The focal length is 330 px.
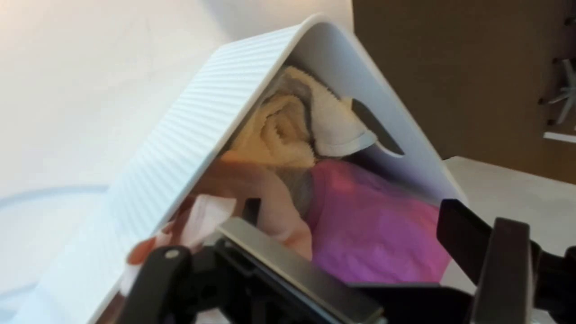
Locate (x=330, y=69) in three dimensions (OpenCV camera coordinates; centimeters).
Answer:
(3.4, -7.6, 26.8)

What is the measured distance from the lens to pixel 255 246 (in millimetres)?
104

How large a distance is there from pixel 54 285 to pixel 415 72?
2.319 m

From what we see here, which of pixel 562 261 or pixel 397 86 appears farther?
pixel 397 86

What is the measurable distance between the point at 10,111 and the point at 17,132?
0.017 m

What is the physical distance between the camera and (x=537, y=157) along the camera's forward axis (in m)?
3.683

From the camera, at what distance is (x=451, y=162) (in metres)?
2.739

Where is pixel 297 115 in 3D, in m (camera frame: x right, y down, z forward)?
(0.008, -0.047, 0.322)

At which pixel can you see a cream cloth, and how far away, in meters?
[281,130], 0.313 meters

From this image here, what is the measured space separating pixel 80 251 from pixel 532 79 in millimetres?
3909

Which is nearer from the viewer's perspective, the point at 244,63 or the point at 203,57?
the point at 244,63

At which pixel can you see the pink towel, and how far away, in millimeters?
(369, 220), 339 millimeters

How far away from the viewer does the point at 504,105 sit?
301.2cm

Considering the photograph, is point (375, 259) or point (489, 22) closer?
point (375, 259)

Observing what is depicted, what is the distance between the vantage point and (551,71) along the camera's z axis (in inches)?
130.84

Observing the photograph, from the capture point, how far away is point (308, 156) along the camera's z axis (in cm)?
32.3

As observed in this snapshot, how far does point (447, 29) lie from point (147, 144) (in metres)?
2.492

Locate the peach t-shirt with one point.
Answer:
(269, 193)

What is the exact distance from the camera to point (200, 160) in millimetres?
187

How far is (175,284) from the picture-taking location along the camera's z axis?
0.301 ft
